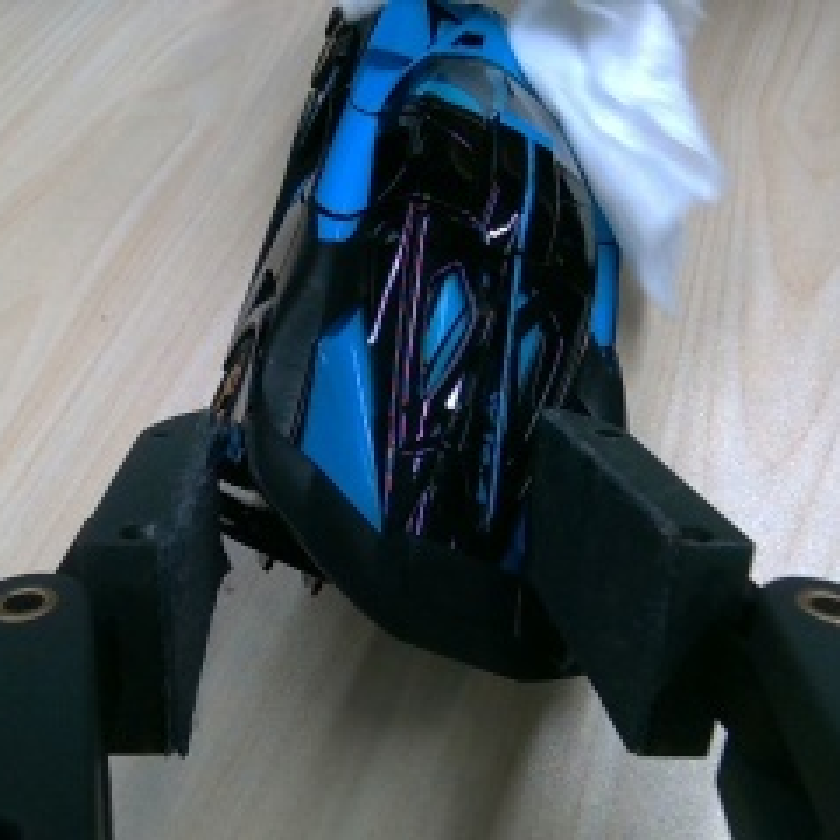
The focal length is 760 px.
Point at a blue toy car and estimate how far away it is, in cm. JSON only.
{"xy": [428, 327], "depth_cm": 9.6}
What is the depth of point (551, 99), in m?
0.133
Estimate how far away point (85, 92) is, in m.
0.235
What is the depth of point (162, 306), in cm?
18.4
